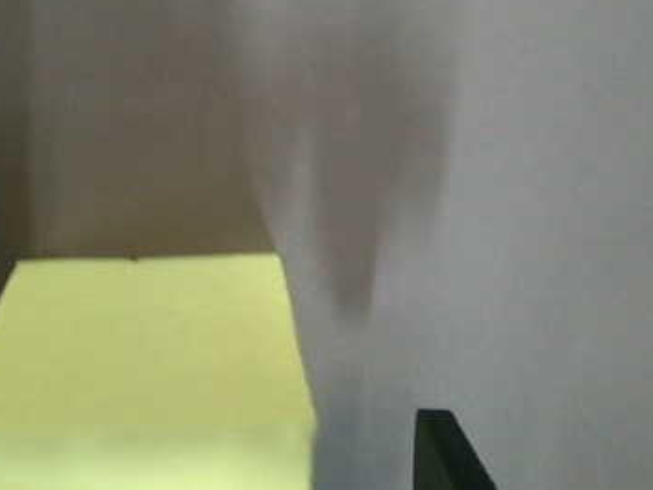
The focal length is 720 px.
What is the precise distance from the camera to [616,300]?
7.64 inches

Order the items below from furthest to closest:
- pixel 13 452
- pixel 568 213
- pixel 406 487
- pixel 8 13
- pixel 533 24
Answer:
pixel 406 487, pixel 568 213, pixel 533 24, pixel 8 13, pixel 13 452

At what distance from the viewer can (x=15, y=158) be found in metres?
0.151

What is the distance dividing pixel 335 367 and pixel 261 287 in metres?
0.042

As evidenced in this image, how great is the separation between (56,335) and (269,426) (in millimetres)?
47

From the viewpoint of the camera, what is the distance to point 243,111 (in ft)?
0.510

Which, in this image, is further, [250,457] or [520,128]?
[520,128]

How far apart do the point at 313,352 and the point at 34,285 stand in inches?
2.80

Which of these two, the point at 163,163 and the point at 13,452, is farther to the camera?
the point at 163,163

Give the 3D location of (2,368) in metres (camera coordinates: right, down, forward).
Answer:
(-0.057, 0.022, 0.123)

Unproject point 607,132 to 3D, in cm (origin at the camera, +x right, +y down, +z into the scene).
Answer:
(6.5, -2.7, 17.3)

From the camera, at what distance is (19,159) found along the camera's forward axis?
0.151 metres

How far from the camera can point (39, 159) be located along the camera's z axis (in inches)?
5.99

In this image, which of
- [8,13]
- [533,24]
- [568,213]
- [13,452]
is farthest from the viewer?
[568,213]

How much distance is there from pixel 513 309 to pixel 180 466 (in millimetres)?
104

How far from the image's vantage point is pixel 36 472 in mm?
112

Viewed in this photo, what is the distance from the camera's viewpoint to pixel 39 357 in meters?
0.127

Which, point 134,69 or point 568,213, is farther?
point 568,213

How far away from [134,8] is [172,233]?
52mm

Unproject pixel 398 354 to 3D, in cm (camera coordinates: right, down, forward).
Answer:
(1.8, 2.8, 19.0)

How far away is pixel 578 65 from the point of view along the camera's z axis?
16.5 cm

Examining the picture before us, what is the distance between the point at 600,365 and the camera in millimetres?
202
